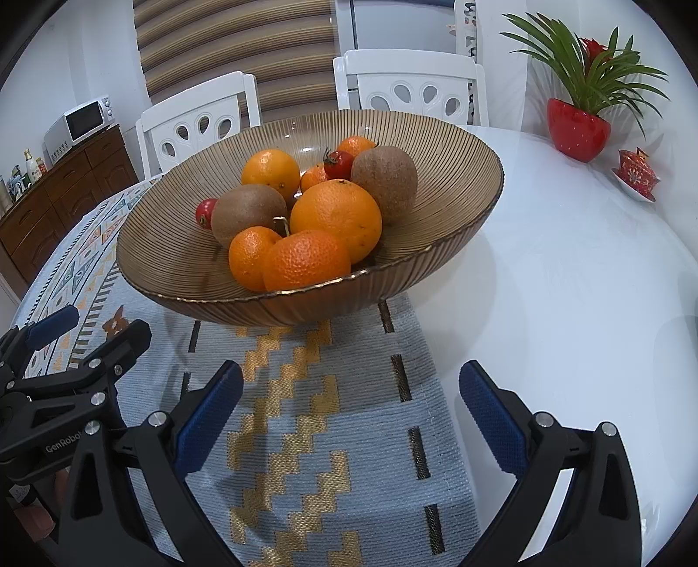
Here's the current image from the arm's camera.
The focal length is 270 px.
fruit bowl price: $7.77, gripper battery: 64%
Prompt: Please compute the straight-line distance between the white table near x=567, y=279 and the large orange near x=337, y=220.
Response: The real-world distance between the white table near x=567, y=279 and the large orange near x=337, y=220 is approximately 187 millimetres.

Prompt: Guess how far the white table near x=567, y=279 is from the lens.
Response: The photo places the white table near x=567, y=279 at a depth of 165 millimetres.

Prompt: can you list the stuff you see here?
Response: a bowl with oranges, kiwis and small red tomatoes, a patterned table runner, white chairs, a potted plant, a microwave on a wooden cabinet, and a black gripper.

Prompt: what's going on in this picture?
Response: a black gripper is reaching toward a big ribbed bowl of fruit on a white table, with white chairs and a potted plant behind it.

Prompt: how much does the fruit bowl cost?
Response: $7.77

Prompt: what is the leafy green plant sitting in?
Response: a shiny red pot

